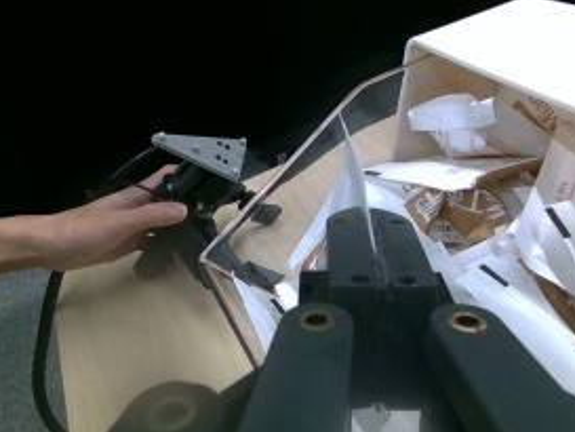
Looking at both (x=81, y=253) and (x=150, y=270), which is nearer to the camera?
(x=81, y=253)

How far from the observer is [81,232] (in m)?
0.38

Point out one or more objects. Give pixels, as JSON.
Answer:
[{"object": "thin white packet", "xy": [354, 184]}]

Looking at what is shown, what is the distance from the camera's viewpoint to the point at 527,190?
15.7cm

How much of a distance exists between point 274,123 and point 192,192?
428 mm

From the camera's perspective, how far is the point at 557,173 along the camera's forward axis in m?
0.14

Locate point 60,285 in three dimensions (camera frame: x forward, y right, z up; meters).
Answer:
(0.469, -0.223, -0.069)

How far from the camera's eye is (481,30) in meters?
0.17

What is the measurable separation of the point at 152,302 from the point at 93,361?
70 millimetres

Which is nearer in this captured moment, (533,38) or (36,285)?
(533,38)

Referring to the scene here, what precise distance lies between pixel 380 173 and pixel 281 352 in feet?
0.41

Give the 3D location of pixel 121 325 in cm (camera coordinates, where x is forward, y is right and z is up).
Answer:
(43.5, -15.2, -10.1)

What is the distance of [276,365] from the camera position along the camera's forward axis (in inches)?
2.41

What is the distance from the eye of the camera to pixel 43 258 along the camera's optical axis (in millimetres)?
392

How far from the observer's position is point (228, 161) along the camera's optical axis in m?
0.38

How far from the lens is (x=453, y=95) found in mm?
168

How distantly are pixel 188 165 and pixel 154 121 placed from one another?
0.32 metres

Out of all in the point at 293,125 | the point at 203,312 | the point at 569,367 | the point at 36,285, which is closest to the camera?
the point at 569,367
